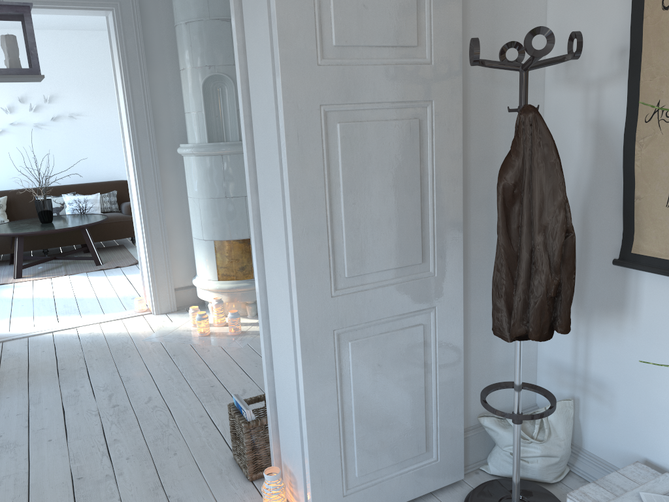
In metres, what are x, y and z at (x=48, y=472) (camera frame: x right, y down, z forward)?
(-1.27, 0.93, 2.56)

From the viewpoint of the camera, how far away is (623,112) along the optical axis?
197 centimetres

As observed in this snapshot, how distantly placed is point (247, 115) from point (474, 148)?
0.84 metres

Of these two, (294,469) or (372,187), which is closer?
(372,187)

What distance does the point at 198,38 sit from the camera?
4.06m

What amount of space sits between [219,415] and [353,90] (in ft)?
6.25

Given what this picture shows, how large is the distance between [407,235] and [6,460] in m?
2.16

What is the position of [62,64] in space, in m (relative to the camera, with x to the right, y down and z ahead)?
(-3.57, -2.59, 7.60)

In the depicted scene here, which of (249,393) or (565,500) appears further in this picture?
(249,393)

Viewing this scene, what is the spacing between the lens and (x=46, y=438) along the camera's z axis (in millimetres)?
2861

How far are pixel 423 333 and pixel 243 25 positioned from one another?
123cm

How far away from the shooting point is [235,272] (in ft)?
14.4

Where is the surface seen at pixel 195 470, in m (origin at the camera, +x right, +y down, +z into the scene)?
(-0.60, 0.91, 2.52)

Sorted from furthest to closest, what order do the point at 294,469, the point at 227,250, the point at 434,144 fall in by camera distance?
the point at 227,250
the point at 294,469
the point at 434,144

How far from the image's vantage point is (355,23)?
175 cm

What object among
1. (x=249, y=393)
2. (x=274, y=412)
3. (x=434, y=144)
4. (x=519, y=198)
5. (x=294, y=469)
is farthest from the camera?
(x=249, y=393)

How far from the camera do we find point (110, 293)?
5.43 m

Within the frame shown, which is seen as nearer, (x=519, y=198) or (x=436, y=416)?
(x=519, y=198)

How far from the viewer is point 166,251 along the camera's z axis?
15.3ft

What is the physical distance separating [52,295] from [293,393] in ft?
14.1

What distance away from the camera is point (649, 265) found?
1.94 meters

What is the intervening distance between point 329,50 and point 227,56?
8.53 ft

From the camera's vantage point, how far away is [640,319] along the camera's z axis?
2.04 meters
